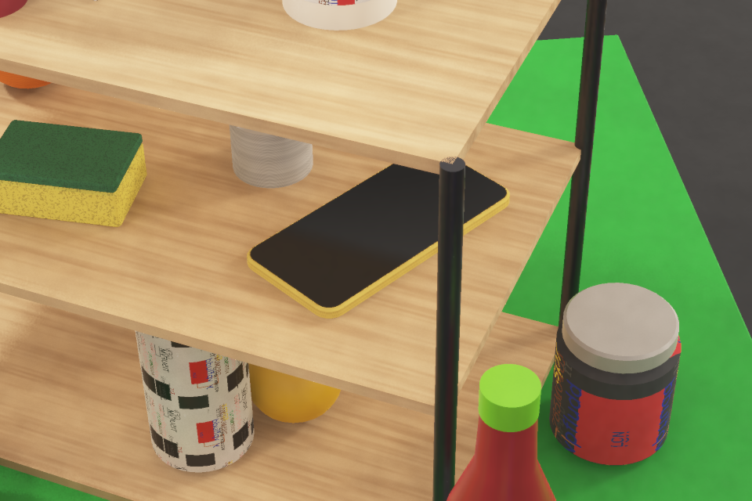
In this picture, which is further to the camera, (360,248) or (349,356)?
(360,248)

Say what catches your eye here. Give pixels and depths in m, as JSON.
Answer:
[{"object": "sponge", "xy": [70, 172], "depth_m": 0.938}]

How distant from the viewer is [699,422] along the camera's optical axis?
1.054 m

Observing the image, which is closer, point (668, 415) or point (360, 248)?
point (360, 248)

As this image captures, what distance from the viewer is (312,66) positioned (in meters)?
0.789

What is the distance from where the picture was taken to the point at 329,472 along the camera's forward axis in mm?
1012

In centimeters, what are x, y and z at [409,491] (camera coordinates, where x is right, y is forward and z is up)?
(2.1, 99.8, -15.5)

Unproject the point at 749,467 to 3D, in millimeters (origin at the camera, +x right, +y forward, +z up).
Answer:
(245, 1022, -143)

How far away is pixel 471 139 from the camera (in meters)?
0.745

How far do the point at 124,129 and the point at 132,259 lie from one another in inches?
5.32

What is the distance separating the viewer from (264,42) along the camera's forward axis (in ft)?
2.648

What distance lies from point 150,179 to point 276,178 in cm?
8.2

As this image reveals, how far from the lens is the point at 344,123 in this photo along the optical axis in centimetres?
75.1

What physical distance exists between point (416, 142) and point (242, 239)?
0.753 ft

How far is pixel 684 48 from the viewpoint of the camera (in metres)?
2.779

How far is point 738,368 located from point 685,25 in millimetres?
1841

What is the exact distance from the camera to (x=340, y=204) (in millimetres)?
952

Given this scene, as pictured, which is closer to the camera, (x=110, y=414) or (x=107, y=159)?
(x=107, y=159)
